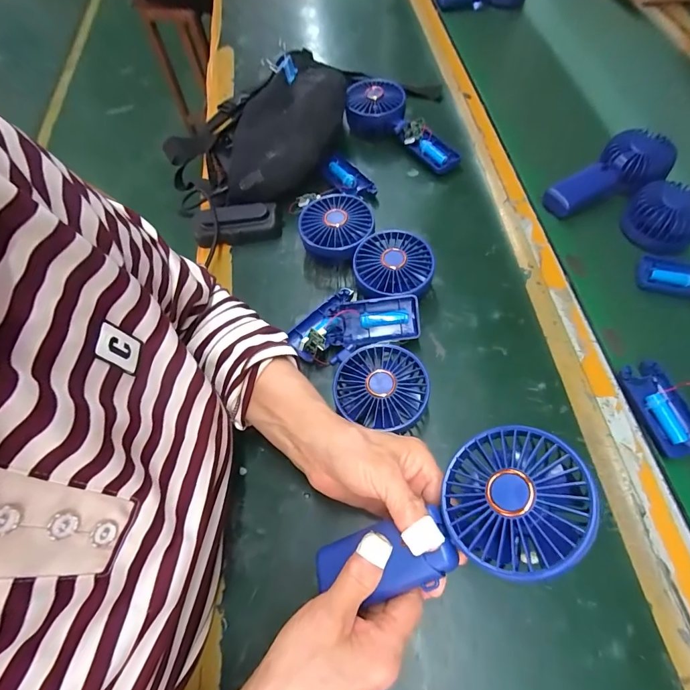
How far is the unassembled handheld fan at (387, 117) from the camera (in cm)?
53.9
